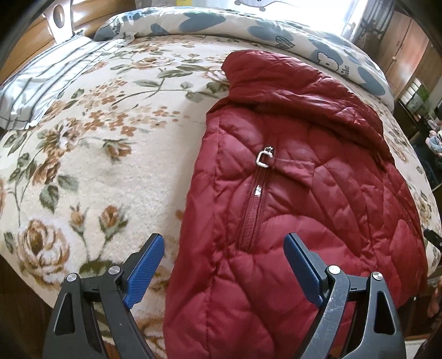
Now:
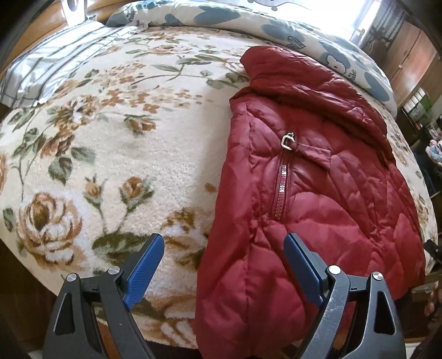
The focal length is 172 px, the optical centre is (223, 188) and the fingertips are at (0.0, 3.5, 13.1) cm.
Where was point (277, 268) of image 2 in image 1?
[240, 302]
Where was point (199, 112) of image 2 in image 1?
[175, 131]
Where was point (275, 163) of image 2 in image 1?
[247, 185]
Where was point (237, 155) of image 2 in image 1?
[200, 184]
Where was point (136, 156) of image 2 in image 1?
[113, 184]
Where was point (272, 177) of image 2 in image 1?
[241, 203]
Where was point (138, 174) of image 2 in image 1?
[114, 203]
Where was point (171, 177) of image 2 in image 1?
[144, 205]
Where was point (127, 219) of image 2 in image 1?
[106, 248]
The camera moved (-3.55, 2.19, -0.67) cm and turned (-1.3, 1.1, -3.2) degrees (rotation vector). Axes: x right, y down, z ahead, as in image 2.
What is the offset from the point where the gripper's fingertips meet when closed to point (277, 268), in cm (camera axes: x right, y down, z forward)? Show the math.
Match in image 1: (240, 302)
Lens distortion: too large to triangulate
Estimated depth ≈ 11.6 cm
Right of the camera ≈ 4.1 cm
Down from the camera ≈ 6.1 cm
From the fingertips = (right, down, depth) − fingertips = (4.1, 6.1, 11.6) − (0.0, 3.5, 13.1) = (4.1, 2.6, -1.5) cm
Would closing now pinch that exact spot? no
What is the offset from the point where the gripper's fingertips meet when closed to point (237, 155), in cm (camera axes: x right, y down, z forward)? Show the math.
Match in image 1: (200, 184)
Lens distortion: small
With the camera's turn undone = (200, 184) rotated by (1.3, -1.1, 3.2) degrees = (197, 179)
Parallax in x = 197 − 237 = -40 px
Pixels from centre = 197 − 223 = -26 px
Depth = (focal length × move right − pixels from centre × move ahead) / parallax = (172 × (-3.55) − (-26) × (-0.67)) / (-40) = (-610.6 − 17.42) / (-40) = -628.02 / (-40) = 15.7 cm
Right of the camera = (x − centre x) × depth / focal length = (237 − 223) × 15.7 / 172 = 1.3 cm
Down from the camera = (y − centre y) × depth / focal length = (155 − 188) × 15.7 / 172 = -3.0 cm
From the fingertips = (right, down, depth) − fingertips = (1.3, -3.0, 15.7) − (0.0, 3.5, 13.1) = (1.3, -6.5, 2.6) cm
Would closing now pinch that exact spot? no
